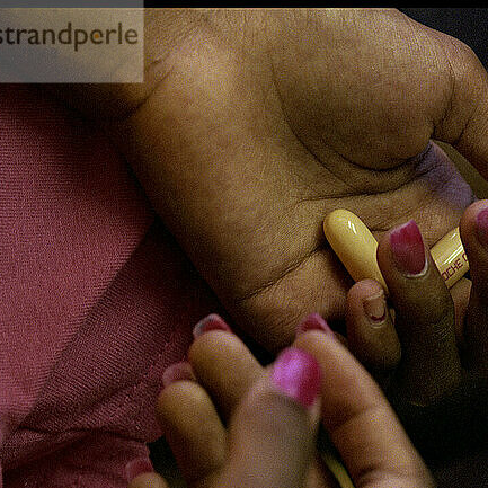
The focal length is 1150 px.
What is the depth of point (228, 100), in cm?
26.6
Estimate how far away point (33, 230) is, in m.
0.251
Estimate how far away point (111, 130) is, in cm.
26.0
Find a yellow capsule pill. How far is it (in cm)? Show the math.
Location: (353, 245)
Endpoints: (333, 211), (386, 290)
Size in pixels = √((386 − 333)² + (290 − 211)²) = 95 px
Actual size ≈ 2.3 cm
Distance from the camera = focal length × actual size ÷ size in pixels = 1150 × 2.3 ÷ 95 = 27.8 cm
